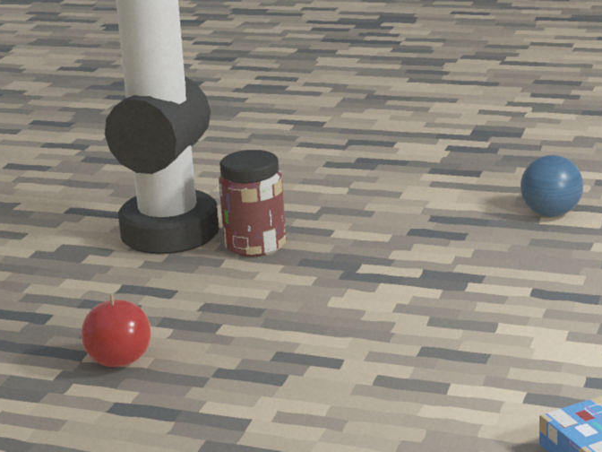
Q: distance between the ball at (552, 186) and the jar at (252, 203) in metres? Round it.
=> 0.3 m.
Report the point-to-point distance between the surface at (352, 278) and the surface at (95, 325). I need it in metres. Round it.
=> 0.3 m.
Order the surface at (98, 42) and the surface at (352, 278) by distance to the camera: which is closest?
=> The surface at (352, 278).
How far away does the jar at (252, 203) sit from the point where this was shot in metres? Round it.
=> 1.5 m.
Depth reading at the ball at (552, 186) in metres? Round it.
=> 1.5 m.
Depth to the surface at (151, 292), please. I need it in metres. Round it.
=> 1.4 m.
